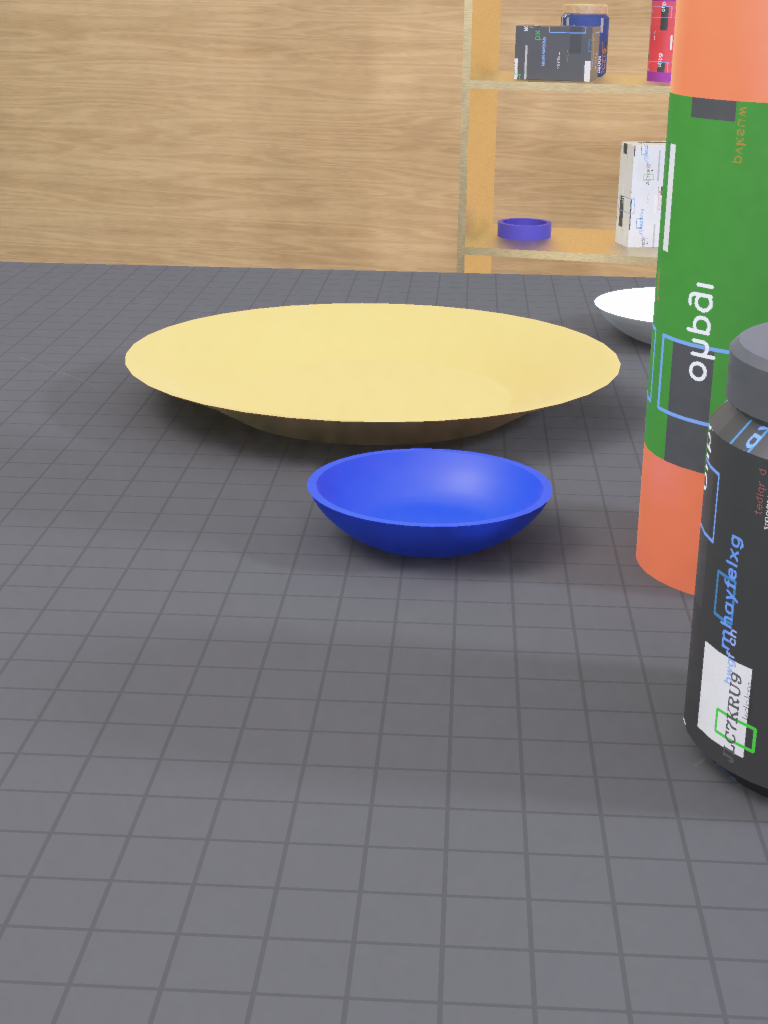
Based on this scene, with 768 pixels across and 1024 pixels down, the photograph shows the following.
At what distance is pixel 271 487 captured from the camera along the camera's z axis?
0.572m

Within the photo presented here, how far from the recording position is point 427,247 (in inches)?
129.08

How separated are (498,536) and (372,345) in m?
0.281

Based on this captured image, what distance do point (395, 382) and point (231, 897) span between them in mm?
412

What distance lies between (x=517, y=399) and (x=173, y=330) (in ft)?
0.553

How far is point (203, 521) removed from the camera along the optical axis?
53.6cm

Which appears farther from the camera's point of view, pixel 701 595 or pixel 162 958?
pixel 701 595

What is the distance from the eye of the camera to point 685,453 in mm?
468

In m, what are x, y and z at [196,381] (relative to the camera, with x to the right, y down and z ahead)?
(-0.083, -0.058, 0.678)

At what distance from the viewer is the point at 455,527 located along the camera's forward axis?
47.8cm

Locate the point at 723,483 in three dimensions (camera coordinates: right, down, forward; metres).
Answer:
(0.078, -0.007, 0.348)

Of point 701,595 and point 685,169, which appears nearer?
point 701,595

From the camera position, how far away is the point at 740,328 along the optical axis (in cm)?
44.5

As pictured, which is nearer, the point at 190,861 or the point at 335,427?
the point at 190,861

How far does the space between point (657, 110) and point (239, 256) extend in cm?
96.0

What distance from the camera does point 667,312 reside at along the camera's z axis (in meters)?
0.466

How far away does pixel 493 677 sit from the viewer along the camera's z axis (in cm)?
42.0
